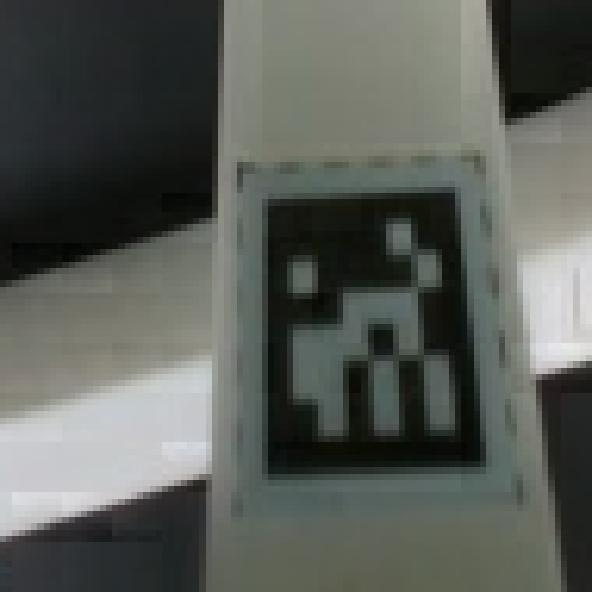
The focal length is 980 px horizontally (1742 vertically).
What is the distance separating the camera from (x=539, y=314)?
8.75 inches

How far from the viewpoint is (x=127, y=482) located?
0.774 ft

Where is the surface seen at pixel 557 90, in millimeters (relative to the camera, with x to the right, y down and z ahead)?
(63, -28, 236)

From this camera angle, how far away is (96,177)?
0.789ft

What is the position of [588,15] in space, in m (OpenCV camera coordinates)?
(0.069, -0.037, 0.229)

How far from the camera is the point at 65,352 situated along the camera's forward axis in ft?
0.776

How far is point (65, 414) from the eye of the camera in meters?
0.229

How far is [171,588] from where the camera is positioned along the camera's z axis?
29.5 cm

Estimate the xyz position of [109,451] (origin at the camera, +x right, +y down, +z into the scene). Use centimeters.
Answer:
(-4.4, 2.0, 23.3)

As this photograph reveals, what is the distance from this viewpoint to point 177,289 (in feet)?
0.782

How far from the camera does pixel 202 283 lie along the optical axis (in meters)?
0.238

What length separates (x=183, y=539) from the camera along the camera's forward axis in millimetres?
288

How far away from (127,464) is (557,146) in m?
0.110
